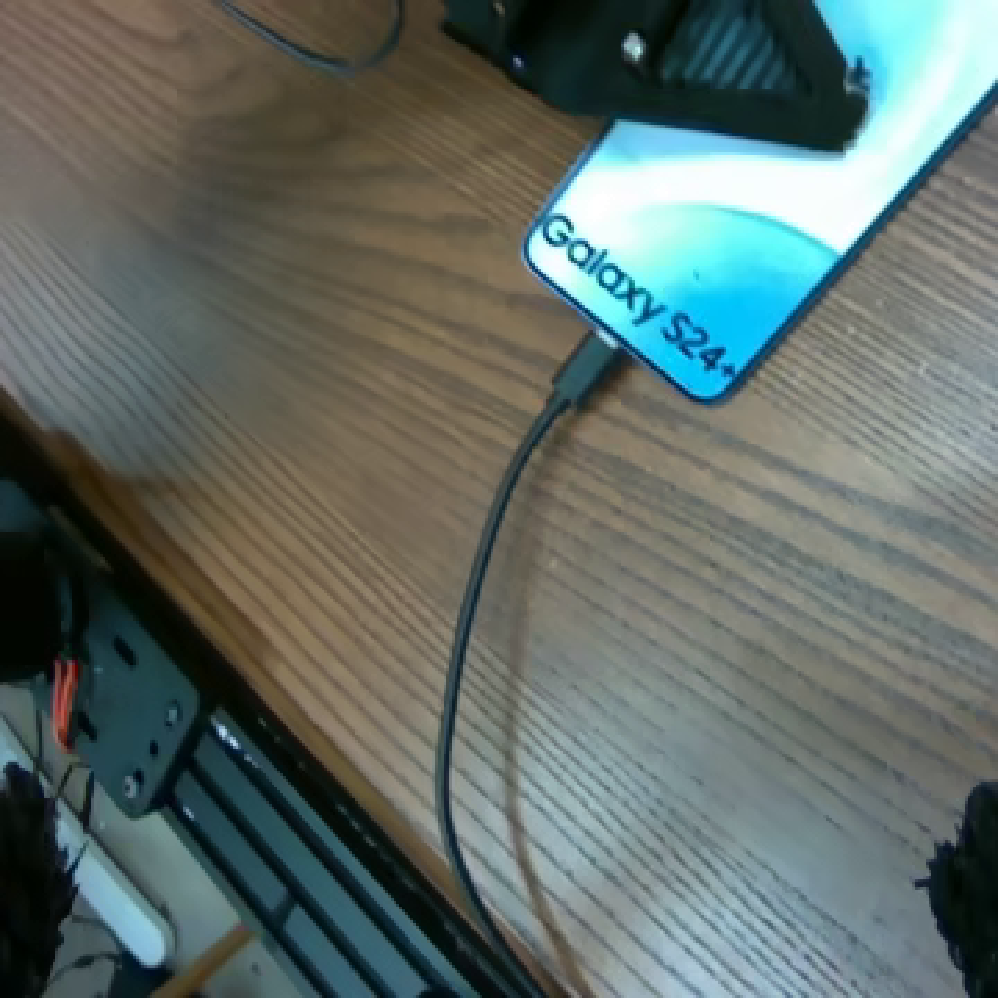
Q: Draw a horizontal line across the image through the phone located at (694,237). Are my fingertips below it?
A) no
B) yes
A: B
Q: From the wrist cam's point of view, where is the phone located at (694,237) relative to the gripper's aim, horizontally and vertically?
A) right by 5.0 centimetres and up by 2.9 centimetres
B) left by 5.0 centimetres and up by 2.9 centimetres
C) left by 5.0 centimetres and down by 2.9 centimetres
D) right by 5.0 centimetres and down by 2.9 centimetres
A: A
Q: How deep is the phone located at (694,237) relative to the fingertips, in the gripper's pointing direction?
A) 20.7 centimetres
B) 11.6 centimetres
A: A
